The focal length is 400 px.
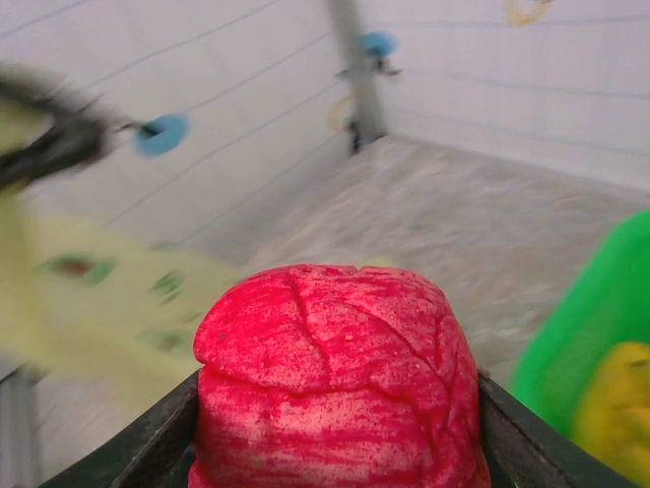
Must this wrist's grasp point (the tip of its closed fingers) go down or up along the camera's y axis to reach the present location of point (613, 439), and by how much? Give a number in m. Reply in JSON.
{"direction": "down", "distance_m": 0.096}

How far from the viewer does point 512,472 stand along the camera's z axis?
0.07 meters

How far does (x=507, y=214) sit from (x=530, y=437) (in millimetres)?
505

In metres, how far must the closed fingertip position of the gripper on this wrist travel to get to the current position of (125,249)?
0.24

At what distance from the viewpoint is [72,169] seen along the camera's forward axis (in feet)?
0.45

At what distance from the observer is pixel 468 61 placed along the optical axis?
578 millimetres

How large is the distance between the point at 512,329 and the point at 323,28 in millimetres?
582

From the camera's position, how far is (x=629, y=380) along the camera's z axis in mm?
241

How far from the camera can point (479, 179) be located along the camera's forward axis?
59.2 centimetres

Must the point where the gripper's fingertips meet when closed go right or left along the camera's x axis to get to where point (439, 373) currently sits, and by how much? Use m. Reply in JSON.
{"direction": "right", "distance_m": 0.018}

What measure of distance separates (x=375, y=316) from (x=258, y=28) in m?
0.66

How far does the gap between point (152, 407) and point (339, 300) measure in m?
0.04

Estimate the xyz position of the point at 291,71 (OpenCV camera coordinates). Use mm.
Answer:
(-64, -299, 685)

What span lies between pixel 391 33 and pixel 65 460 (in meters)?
0.75

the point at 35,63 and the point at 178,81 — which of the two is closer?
the point at 35,63

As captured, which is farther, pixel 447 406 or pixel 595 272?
pixel 595 272

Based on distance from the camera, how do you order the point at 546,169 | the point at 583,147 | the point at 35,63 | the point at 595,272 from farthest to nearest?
the point at 546,169, the point at 583,147, the point at 35,63, the point at 595,272

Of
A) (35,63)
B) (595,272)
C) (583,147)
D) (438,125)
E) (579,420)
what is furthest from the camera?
(438,125)

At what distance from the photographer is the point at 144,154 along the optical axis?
590mm

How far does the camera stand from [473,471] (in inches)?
3.05

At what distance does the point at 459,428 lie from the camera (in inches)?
2.81

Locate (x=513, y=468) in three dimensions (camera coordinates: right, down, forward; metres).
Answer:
(0.030, 0.037, 0.065)

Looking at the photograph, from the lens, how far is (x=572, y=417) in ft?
0.92

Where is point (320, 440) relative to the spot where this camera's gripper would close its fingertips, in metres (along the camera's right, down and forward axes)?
(-0.003, -0.002, -0.029)

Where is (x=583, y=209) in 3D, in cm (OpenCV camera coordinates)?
(31.3, -4.2, 48.3)

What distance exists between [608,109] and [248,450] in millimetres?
569

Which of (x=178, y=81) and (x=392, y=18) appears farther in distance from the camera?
(x=392, y=18)
